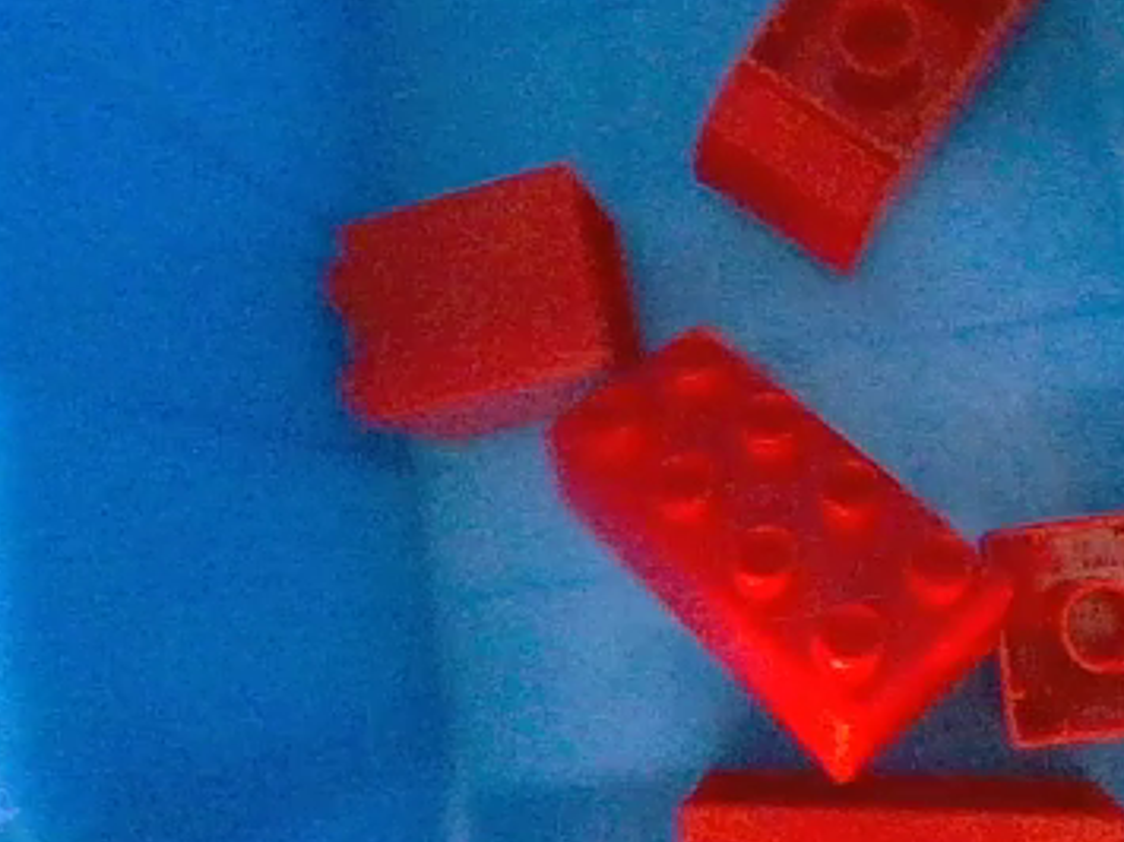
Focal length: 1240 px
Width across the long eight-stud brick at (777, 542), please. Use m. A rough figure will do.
0.04 m wide.
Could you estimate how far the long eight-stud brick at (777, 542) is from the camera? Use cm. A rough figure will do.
The camera is 18 cm from the long eight-stud brick at (777, 542).
